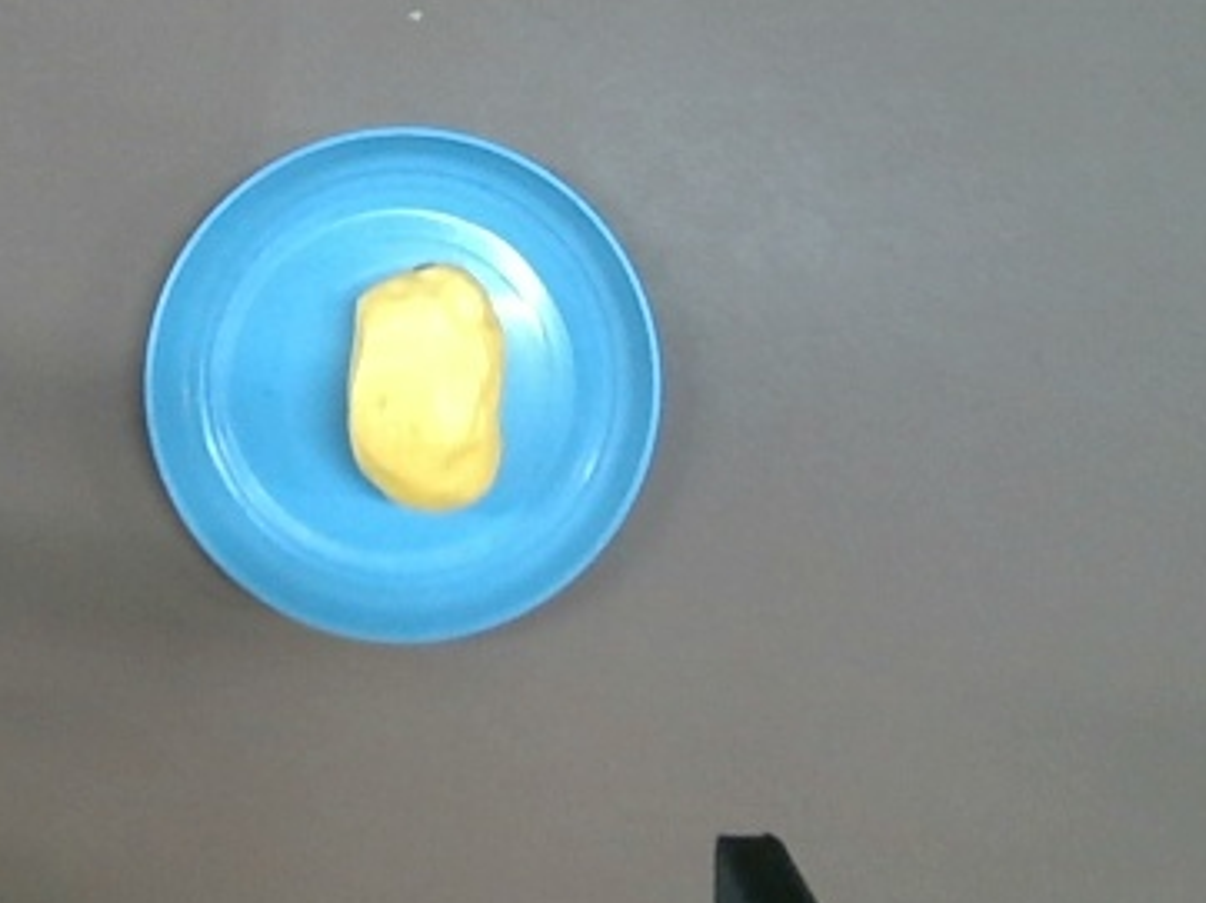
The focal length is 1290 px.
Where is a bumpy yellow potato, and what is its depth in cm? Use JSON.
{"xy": [424, 381], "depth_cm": 46.4}
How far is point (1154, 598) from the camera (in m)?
0.520
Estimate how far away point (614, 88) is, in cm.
50.5
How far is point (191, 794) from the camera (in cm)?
52.7
